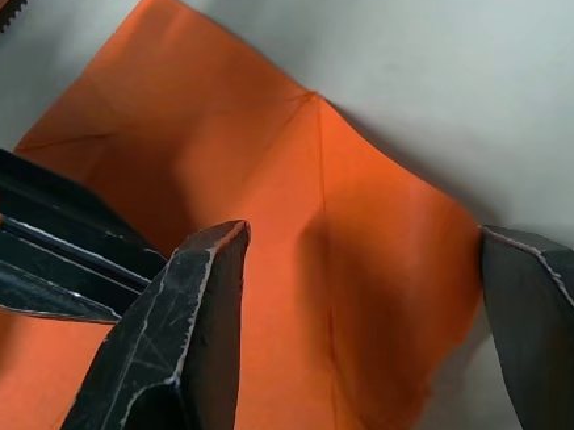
Camera-to-paper at (x=288, y=166) range? Answer in a sentence. -> Looking through the camera, the paper at (x=288, y=166) is about 12.8cm away.
distance from camera to the spot at pixel (x=498, y=338)? Answer in a sentence. -> From the viewpoint of this photo, the spot at pixel (x=498, y=338) is 9.0cm away.
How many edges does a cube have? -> Twelve edges
Please report the distance between the lens and the spot at pixel (x=388, y=330). Answer in a sentence. -> Relative to the camera, the spot at pixel (x=388, y=330) sits at a depth of 10.2cm.
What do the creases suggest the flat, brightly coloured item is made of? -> Paper or thin fabric
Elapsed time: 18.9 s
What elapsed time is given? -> 18.9 s
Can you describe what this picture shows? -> A close-up from a gripper camera shows worn dark gripper fingers around a creased orange sheet lying on a pale grey surface.
Could you estimate how far the spot at pixel (x=158, y=342) is from the camera? Answer in a sentence. -> Looking through the camera, the spot at pixel (x=158, y=342) is about 6.6cm away.
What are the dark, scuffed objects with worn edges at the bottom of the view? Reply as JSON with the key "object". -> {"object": "gripper fingers"}
